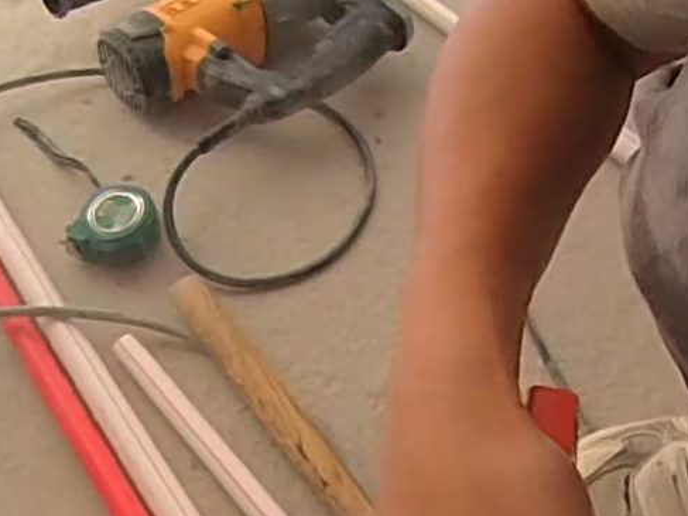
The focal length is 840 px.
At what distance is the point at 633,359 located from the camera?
0.663 metres

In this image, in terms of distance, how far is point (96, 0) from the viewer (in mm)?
805

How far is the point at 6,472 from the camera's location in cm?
56.1

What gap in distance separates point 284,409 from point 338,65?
1.004 feet

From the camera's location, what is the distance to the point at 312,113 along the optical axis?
0.761 m

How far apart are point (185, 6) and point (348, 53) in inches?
6.10

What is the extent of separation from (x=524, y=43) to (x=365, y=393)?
0.324 meters

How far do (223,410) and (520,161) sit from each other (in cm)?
32.5

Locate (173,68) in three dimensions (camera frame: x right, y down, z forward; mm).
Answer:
(-153, -168, 730)

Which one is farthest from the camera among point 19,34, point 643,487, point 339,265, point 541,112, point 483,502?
point 19,34

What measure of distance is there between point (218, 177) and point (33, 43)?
0.282m

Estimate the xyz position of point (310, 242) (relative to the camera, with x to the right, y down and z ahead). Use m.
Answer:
(-0.030, -0.013, 0.689)

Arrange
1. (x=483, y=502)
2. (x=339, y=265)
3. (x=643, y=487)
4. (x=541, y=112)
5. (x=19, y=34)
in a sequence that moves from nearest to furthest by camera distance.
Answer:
(x=483, y=502), (x=541, y=112), (x=643, y=487), (x=339, y=265), (x=19, y=34)

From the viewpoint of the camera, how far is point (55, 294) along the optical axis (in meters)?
0.619

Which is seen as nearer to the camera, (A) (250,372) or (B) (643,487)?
(B) (643,487)

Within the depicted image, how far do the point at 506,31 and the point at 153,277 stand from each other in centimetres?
37.2

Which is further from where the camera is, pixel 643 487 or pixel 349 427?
pixel 349 427

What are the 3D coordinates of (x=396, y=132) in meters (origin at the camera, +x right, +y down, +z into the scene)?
(0.044, -0.113, 0.767)

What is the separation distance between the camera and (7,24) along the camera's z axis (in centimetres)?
85.1

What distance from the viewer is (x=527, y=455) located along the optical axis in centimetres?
28.6

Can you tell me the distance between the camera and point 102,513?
0.543m

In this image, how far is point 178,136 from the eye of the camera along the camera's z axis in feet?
2.446
